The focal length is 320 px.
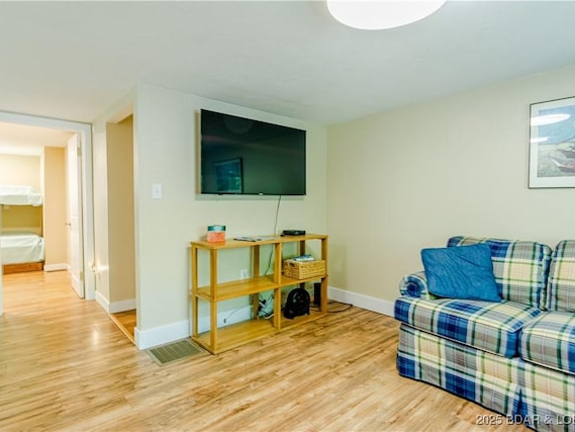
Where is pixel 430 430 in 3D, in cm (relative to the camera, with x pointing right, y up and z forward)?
(75, -111, 165)

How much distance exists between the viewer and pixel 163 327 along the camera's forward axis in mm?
2738

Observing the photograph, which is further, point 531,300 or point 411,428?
point 531,300

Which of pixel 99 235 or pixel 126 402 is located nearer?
pixel 126 402

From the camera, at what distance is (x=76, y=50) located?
2.00 metres

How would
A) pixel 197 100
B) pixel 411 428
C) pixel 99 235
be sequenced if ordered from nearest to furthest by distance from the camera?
pixel 411 428 → pixel 197 100 → pixel 99 235

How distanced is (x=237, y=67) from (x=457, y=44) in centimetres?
140

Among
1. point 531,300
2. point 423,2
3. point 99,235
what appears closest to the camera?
point 423,2

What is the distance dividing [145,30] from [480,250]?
2.56 meters

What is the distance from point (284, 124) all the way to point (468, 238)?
2.16 meters

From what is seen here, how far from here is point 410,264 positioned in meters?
3.13

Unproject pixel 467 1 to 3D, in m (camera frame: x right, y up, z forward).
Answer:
(0.84, 1.00, 1.47)

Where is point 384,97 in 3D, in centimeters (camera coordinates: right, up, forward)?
(87, 106, 287)

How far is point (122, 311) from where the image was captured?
11.6 feet

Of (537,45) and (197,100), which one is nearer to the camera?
(537,45)

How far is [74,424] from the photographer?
174 cm

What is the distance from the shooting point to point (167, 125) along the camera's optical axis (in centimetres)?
272

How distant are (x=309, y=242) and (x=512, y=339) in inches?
94.5

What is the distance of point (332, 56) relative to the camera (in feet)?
6.75

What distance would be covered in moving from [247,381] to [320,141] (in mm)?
2805

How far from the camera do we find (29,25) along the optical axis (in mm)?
1736

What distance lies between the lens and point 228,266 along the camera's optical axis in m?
3.12

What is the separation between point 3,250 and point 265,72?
560 centimetres
